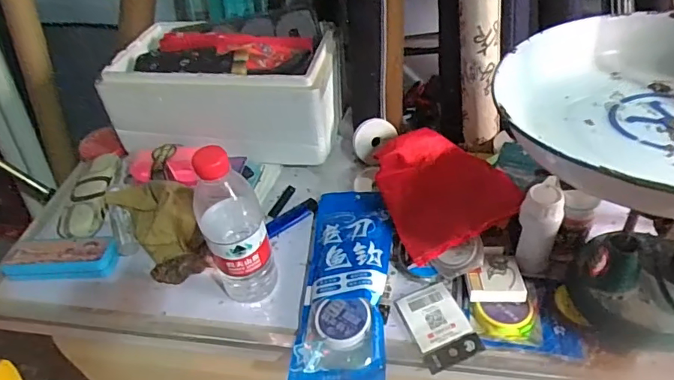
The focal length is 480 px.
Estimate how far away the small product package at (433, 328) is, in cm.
51.7
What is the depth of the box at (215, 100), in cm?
73.4
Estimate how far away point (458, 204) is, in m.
0.584
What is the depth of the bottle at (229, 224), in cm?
51.2
